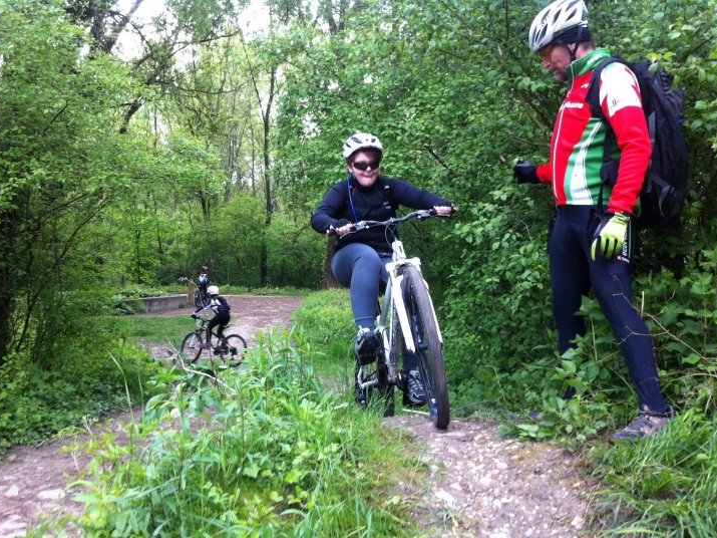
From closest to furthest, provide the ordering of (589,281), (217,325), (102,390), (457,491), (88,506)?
(88,506), (457,491), (589,281), (102,390), (217,325)

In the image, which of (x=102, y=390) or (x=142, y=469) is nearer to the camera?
(x=142, y=469)

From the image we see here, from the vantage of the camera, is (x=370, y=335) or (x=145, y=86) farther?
(x=145, y=86)

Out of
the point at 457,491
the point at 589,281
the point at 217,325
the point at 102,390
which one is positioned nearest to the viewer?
the point at 457,491

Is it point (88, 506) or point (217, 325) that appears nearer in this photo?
point (88, 506)

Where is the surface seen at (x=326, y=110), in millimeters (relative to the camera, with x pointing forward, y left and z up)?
(9544, 533, 2623)

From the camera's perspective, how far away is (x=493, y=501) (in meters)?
2.26

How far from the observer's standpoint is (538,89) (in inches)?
140

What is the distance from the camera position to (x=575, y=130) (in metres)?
2.74

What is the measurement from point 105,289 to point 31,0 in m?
3.46

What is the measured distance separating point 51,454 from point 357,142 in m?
4.08

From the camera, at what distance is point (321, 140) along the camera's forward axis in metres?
9.22

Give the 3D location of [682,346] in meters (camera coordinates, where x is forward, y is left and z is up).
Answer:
(2.52, -1.42, -0.34)

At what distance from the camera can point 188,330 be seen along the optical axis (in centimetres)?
1390

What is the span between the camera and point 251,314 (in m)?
17.9

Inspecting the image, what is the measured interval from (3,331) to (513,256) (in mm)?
6019

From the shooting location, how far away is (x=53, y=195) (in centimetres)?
669

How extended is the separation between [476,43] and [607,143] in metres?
1.39

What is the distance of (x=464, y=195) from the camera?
4931 mm

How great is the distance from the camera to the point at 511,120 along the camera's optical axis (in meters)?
3.92

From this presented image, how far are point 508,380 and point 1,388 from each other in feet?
16.8

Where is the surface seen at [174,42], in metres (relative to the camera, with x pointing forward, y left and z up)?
(14.72, 4.71, 5.80)

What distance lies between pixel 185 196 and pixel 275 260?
24.7 m
